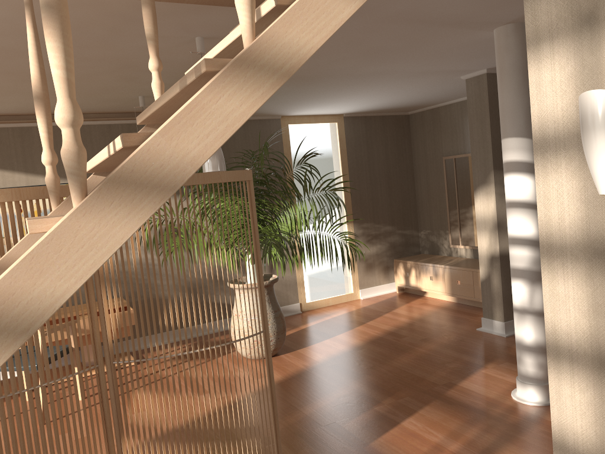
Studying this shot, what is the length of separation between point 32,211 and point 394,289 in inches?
222

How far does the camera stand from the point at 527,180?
10.7ft

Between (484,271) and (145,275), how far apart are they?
3.44 m

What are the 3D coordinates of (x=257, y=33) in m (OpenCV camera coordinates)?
(-0.13, -0.58, 1.57)

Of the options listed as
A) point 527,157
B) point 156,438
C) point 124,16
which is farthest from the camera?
point 527,157

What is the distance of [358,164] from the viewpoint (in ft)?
22.4

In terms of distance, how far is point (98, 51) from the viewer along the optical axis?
10.5 ft

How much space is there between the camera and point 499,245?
4747 millimetres

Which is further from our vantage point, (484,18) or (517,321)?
(517,321)

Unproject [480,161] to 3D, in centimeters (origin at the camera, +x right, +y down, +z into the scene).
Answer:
(163, -61, 482)

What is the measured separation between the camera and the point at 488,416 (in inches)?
129

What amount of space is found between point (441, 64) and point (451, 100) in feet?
7.45

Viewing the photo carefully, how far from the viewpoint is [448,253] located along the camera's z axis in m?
6.86

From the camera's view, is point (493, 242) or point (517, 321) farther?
point (493, 242)

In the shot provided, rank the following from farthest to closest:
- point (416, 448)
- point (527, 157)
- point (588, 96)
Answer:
point (527, 157)
point (416, 448)
point (588, 96)

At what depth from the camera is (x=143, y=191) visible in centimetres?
112

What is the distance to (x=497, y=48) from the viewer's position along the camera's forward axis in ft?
10.8

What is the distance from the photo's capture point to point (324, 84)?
4.58 meters

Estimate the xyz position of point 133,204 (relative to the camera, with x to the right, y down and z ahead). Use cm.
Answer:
(-36, -5, 111)

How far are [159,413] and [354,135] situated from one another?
200 inches

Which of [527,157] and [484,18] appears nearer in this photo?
[484,18]

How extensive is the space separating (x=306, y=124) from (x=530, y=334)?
3933 millimetres

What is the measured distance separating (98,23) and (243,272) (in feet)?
12.3
